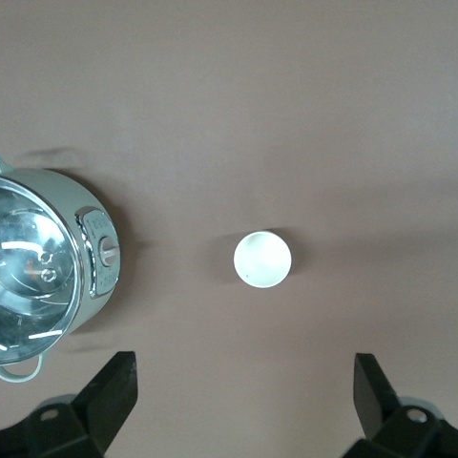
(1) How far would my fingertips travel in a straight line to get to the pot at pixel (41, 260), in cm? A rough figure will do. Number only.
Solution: 44
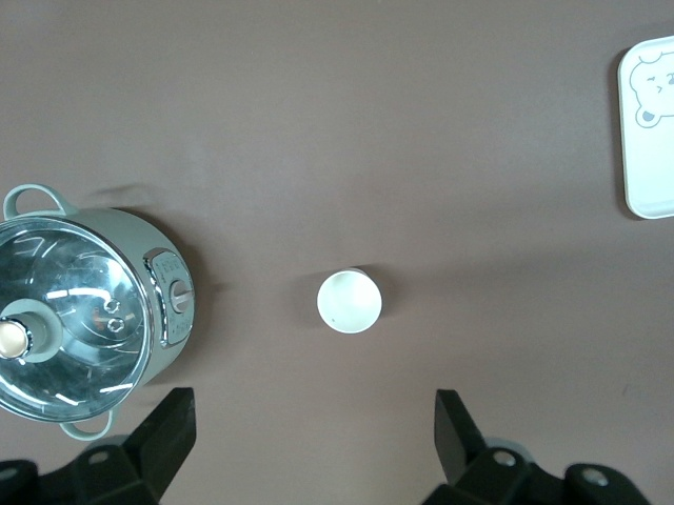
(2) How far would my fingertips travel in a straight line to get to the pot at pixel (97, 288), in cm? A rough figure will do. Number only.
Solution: 45
